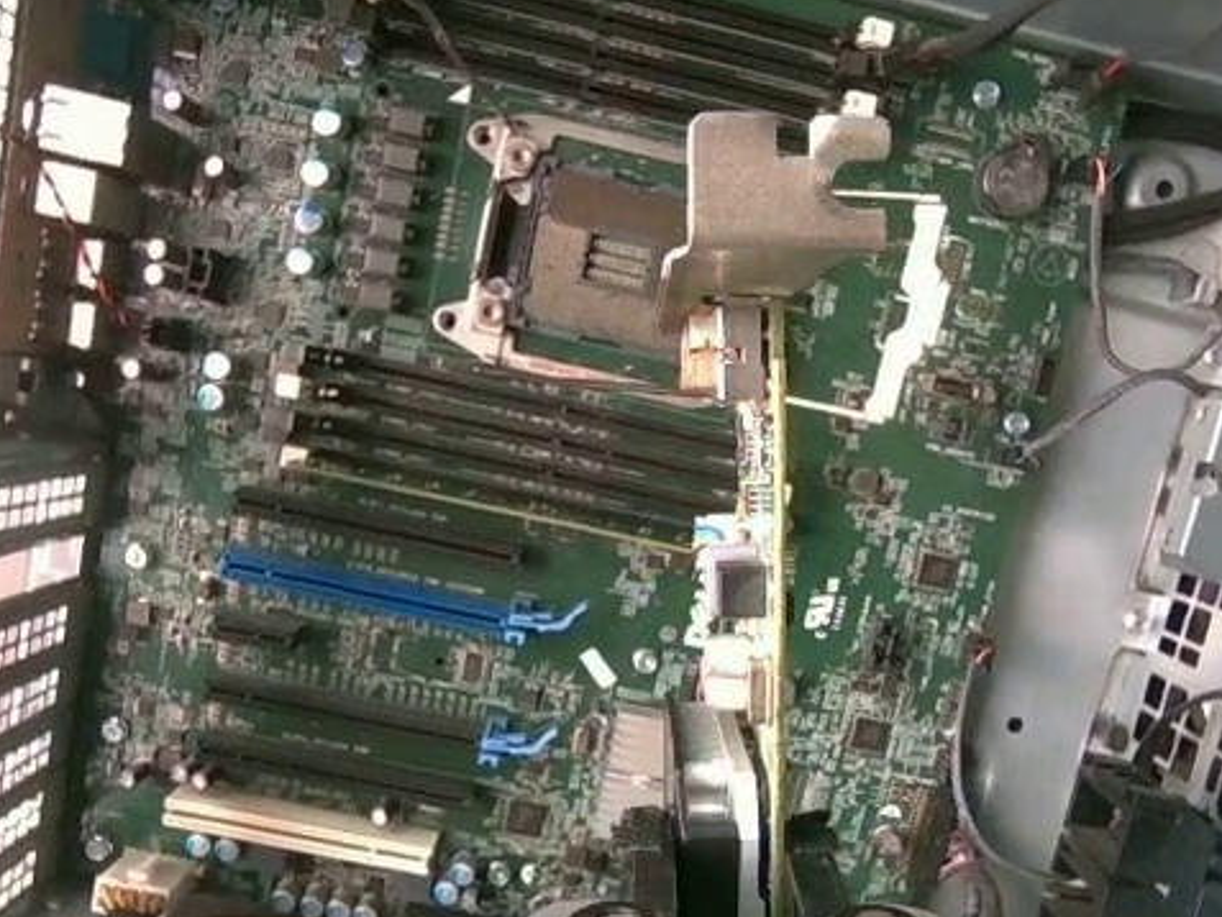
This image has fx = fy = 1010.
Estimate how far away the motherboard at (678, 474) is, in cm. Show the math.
Real span ≈ 28.3 cm
Endpoints: (121, 357), (1009, 544)
Span in the image = √((1009 − 121)² + (544 − 357)²) = 907 px
Distance = focal length × real span / span in the image = 1010 × 28.3 / 907 = 31.5 cm
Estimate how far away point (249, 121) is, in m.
0.30
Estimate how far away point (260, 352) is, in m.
0.31
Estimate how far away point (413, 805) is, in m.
0.33
